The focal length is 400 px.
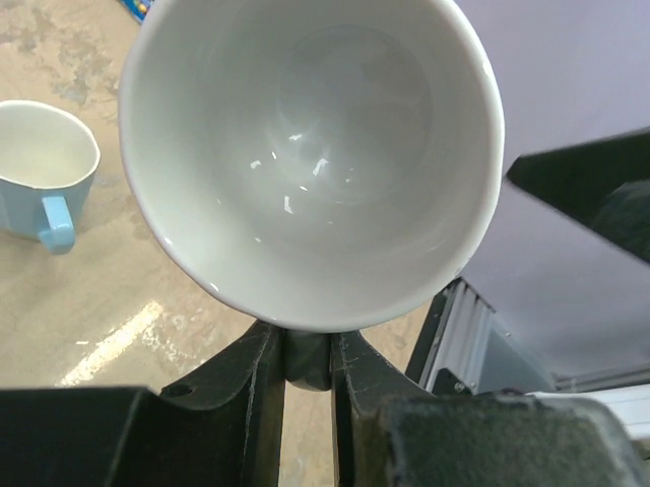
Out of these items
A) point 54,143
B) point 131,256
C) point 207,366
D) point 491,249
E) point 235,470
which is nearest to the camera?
point 235,470

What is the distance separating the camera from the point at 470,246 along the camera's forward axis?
0.306ft

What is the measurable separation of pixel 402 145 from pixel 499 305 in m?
0.682

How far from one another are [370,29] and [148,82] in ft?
0.204

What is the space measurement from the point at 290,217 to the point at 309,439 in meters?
0.376

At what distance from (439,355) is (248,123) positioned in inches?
22.03

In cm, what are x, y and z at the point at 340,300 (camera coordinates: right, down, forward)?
(0.3, 1.5, 11.0)

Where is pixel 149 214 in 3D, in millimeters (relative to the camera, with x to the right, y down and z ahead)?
(-48, -9, 104)

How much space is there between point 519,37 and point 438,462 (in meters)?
0.567

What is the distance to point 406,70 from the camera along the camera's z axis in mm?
115

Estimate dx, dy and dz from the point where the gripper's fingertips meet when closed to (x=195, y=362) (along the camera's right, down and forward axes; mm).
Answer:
(-132, 95, 257)

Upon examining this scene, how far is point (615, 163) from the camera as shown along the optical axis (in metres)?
0.176

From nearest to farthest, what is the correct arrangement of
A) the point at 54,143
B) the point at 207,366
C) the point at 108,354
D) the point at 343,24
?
the point at 207,366, the point at 343,24, the point at 54,143, the point at 108,354

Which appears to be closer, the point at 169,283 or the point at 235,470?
the point at 235,470

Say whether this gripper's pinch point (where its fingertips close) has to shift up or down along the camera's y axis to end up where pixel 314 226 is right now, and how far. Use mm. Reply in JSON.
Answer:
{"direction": "up", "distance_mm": 31}

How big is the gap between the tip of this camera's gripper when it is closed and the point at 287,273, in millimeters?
33

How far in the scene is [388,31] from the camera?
0.108 metres

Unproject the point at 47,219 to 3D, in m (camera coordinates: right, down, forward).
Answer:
(-0.219, -0.021, 0.302)

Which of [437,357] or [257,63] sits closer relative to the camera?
[257,63]

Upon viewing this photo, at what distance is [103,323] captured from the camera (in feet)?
1.224

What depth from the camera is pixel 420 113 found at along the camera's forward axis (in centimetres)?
12.0

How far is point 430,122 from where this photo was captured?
11.9 centimetres

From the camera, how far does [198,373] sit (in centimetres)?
8.3

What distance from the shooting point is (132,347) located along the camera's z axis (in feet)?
1.242

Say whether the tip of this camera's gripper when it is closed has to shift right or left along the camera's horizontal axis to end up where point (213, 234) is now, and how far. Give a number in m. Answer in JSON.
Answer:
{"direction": "left", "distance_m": 0.027}

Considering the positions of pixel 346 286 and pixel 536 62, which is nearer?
pixel 346 286

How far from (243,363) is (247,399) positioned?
0.020 metres
